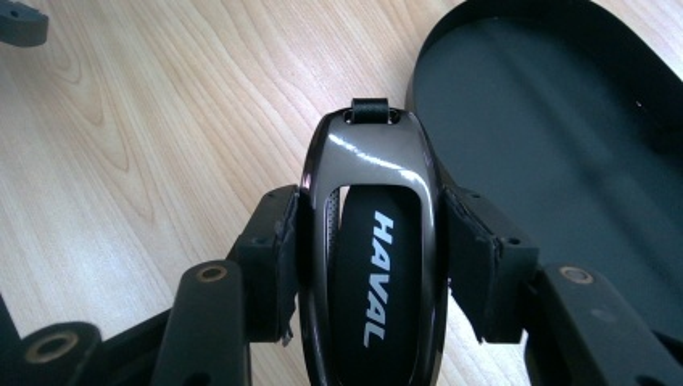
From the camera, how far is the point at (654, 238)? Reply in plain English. Measured from the camera, the point at (654, 238) is 22.2cm away.
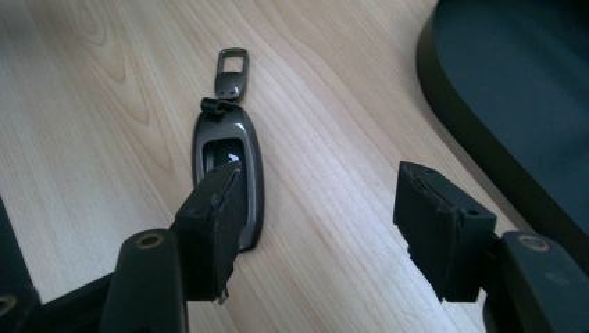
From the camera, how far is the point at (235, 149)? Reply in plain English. Measured from the camera, the point at (235, 149) is 18.2cm away.
